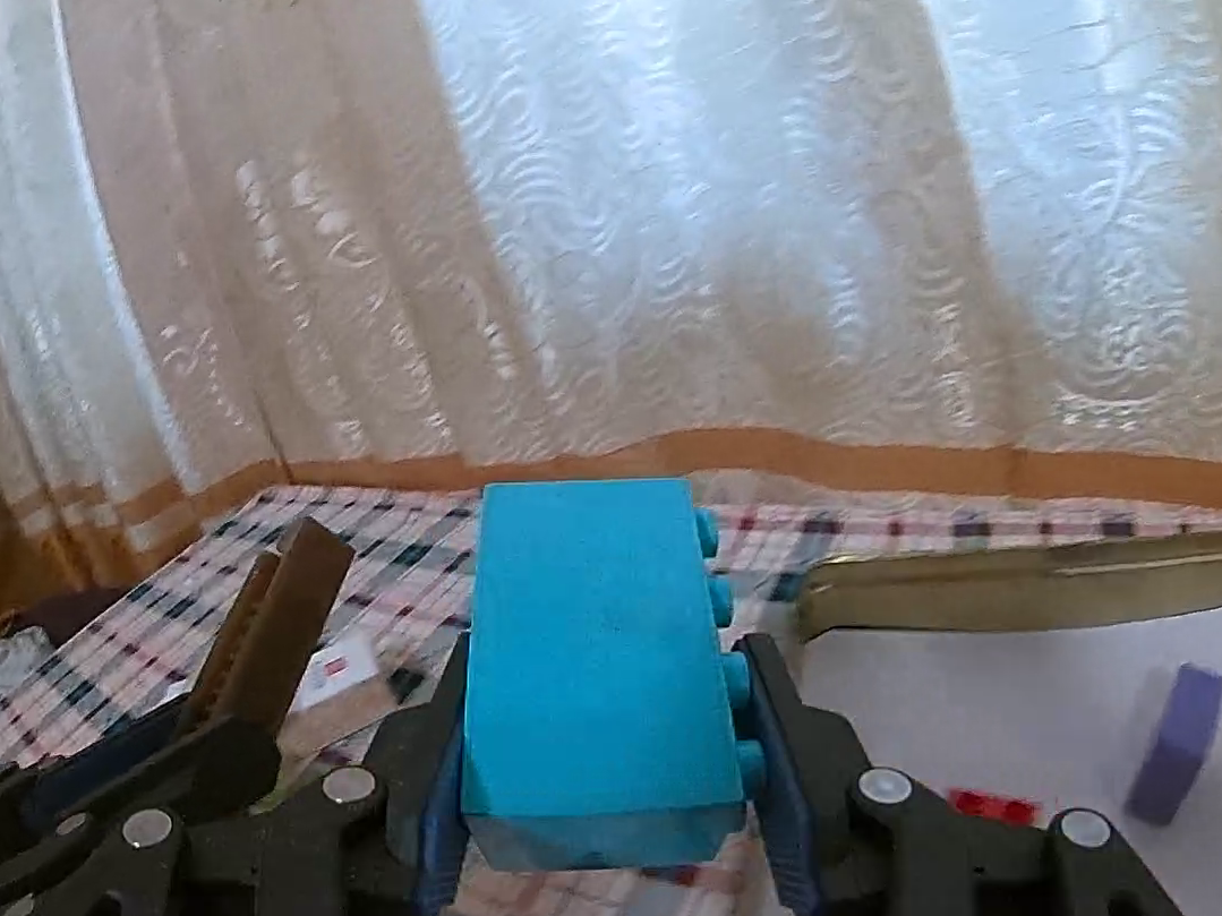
Give me the range from the camera to the blue block near <599, 721>.
(A) 20.2 centimetres
(B) 13.7 centimetres
(C) 9.3 centimetres
C
2.3 centimetres of clearance, enough for the blue block near <599, 721>?
(A) No
(B) Yes
A
